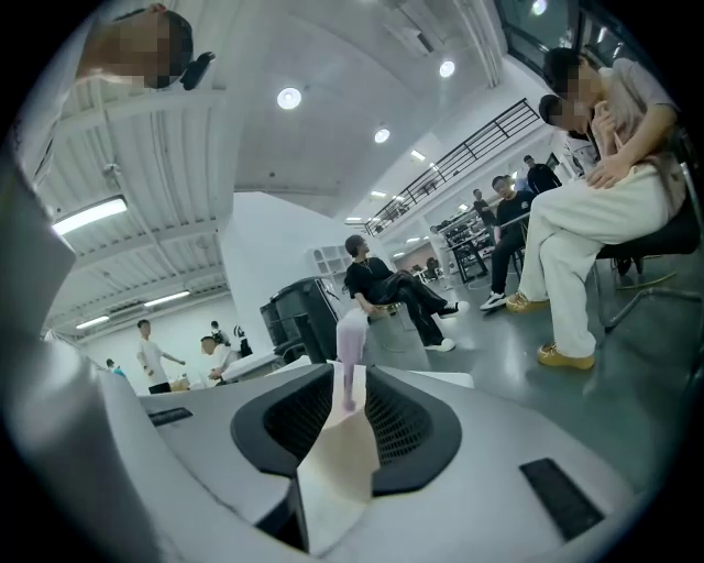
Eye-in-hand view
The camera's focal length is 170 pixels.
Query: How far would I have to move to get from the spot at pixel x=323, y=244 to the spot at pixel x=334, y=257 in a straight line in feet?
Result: 1.2 feet
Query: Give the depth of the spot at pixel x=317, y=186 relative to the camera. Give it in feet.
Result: 20.7 feet
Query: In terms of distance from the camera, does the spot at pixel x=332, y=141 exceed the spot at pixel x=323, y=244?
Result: Yes
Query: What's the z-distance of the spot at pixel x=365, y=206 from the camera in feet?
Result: 23.1 feet
